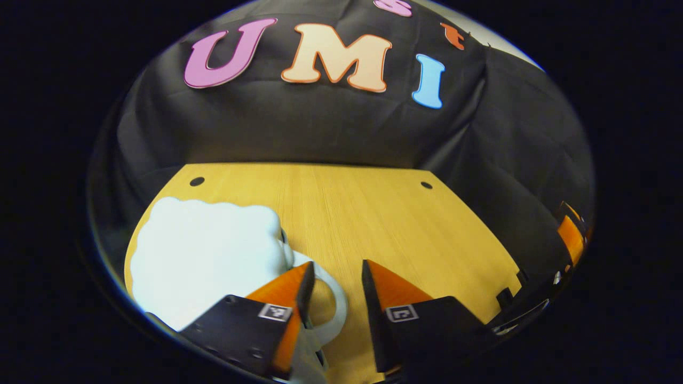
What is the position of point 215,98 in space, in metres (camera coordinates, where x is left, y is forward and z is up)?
(0.371, 0.318, 0.322)

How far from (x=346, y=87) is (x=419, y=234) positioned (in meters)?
0.519

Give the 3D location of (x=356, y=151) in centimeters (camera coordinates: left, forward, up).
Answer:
(-5.6, 60.6, 18.1)

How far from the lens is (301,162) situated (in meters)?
0.581

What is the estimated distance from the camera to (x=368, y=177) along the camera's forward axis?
22.99 inches

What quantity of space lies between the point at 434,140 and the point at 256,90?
723 mm

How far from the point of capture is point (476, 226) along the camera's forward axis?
45.9 centimetres

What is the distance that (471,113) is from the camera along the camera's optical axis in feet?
1.872

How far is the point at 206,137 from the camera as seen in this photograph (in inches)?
15.65

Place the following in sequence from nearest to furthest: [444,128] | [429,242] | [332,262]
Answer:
[332,262]
[429,242]
[444,128]

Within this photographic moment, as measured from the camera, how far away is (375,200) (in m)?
0.480

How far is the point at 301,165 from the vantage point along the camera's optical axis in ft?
1.852

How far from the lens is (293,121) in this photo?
463 millimetres

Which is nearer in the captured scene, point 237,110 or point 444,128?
point 237,110

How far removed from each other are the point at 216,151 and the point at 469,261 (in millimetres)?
861

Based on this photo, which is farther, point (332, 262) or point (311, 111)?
point (311, 111)

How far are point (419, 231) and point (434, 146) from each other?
503 mm

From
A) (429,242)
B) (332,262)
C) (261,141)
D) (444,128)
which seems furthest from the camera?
(444,128)

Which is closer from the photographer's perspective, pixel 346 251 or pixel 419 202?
pixel 346 251

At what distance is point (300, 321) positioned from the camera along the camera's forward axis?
6.0 centimetres

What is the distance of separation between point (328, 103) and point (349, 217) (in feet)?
1.262

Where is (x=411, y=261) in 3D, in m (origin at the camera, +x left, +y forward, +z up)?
(-0.150, 0.321, -0.163)

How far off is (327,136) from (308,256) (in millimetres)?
423
